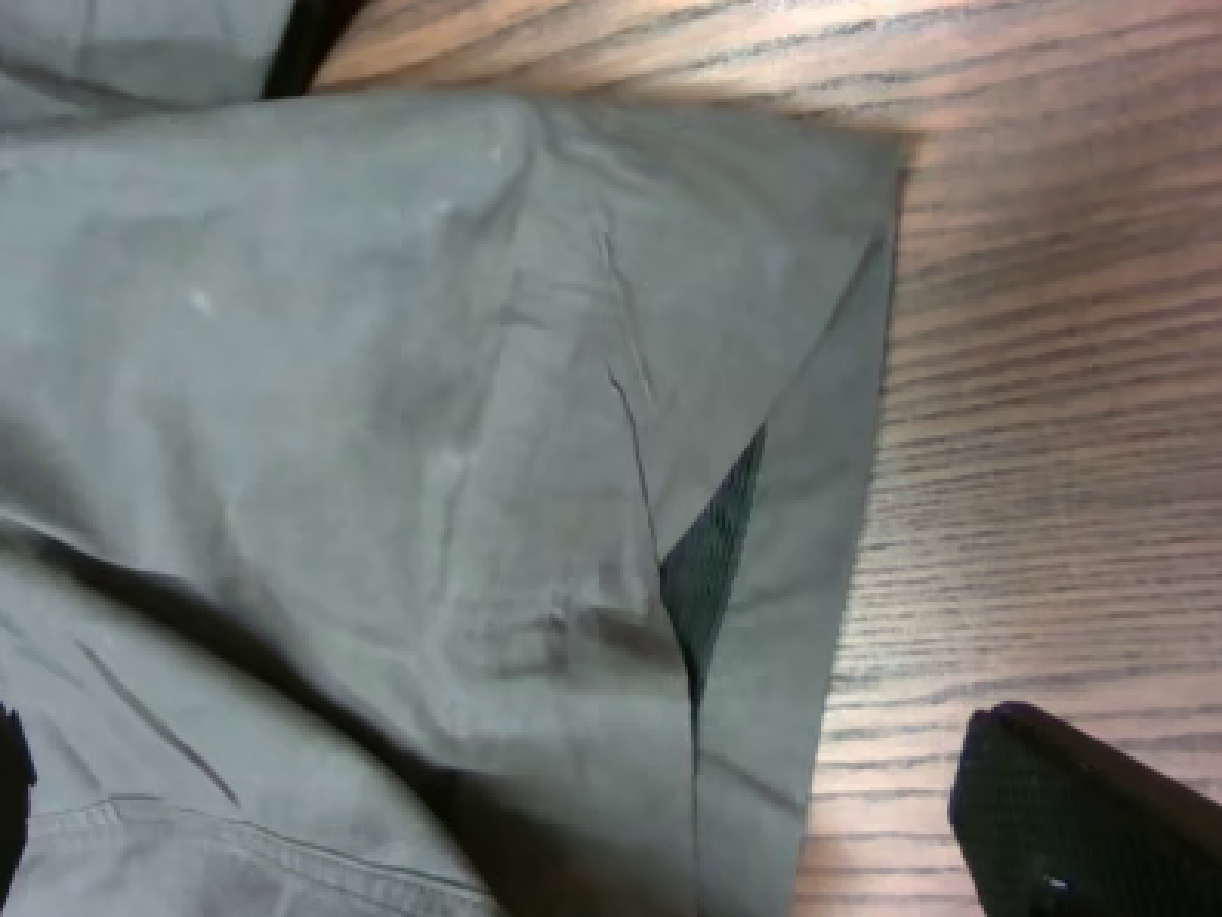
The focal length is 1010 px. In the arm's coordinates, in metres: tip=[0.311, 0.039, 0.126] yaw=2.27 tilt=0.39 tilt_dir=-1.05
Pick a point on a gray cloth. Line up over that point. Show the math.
Gray cloth: pixel (195, 427)
Where the gripper would land: (732, 346)
Offset right in the image ≈ -0.133 m
Offset up in the image ≈ -0.035 m
Image right, in the arm's axes = (cos(yaw), sin(yaw)) = (cos(2.27), sin(2.27)) = (-0.644, 0.765)
Image up, in the arm's axes = (-sin(yaw), cos(yaw)) = (-0.765, -0.644)
Move = offset right × image right + offset up × image up = -0.133 × (-0.644, 0.765) + (-0.035) × (-0.765, -0.644) = (0.112, -0.079) m
New position = tip + move = (0.311, 0.039) + (0.112, -0.079) = (0.423, -0.040) m
Distance to move = √(0.112² + (-0.079)²) = 0.137 m
Already lined up (within 0.02 m)? 0.137 ≥ 0.02, so no
